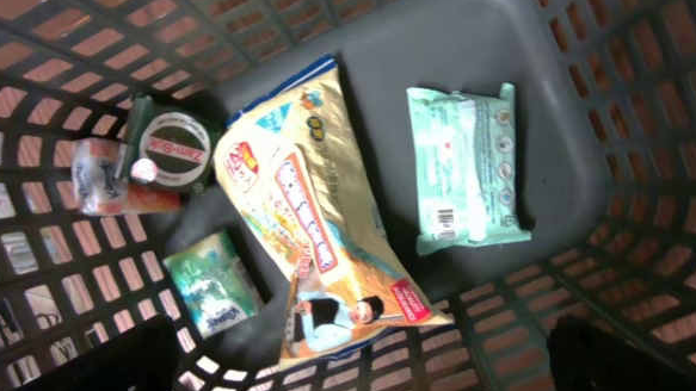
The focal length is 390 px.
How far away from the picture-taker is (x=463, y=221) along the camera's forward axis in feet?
0.928

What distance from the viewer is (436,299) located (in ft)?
1.004

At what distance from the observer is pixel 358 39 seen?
0.314 meters

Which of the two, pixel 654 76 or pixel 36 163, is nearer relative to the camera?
pixel 654 76

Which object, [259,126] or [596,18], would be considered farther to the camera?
[259,126]

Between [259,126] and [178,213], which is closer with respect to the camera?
[259,126]

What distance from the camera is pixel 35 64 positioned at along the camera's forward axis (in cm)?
21.8

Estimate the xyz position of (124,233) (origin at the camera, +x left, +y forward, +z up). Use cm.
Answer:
(17.6, 31.0, -3.0)

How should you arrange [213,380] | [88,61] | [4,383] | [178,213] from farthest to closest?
1. [178,213]
2. [213,380]
3. [88,61]
4. [4,383]

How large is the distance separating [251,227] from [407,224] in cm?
12.7

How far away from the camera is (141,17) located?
0.706 feet

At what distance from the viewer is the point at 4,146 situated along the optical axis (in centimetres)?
24.1

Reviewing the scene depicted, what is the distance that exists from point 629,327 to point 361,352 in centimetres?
16.8

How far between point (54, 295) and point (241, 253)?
132mm

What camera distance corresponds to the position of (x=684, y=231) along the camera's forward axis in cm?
21.1

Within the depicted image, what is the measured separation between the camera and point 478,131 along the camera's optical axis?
0.274m

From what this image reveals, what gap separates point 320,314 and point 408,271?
0.281ft

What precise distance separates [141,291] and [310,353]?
142 millimetres

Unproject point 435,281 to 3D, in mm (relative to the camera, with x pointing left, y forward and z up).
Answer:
(-70, 310, -70)

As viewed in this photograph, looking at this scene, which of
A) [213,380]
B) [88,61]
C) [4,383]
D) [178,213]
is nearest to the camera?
[4,383]

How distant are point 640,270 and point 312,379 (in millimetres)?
222

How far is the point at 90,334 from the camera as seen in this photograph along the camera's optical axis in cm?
25.3

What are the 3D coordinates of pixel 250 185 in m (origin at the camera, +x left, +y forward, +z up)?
(0.075, 0.302, 0.008)
